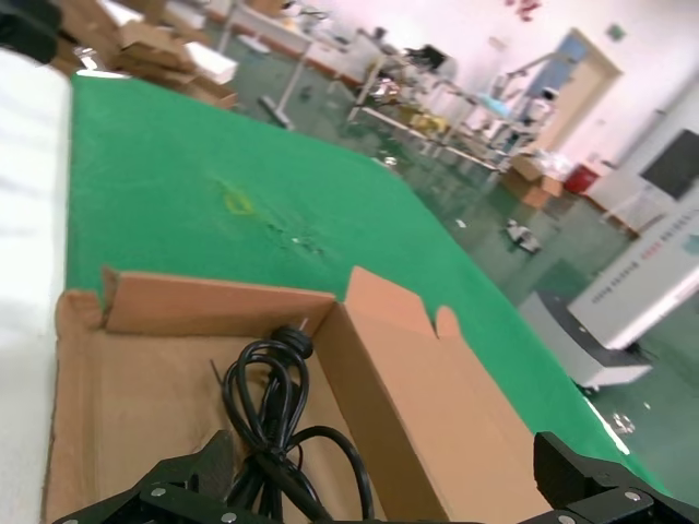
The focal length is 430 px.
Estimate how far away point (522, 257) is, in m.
3.458
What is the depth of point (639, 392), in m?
2.590
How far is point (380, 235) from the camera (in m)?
0.644
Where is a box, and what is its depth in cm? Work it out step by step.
Position in the image: (525, 180)
Edge pixels: (510, 168), (549, 198)
Apparent size = √((549 − 510)² + (198 − 168)²) = 49 px
Physical size ≈ 57.9 cm
Distance from the camera = focal length × physical size ÷ apparent size = 430 × 57.9 ÷ 49 = 508.1 cm
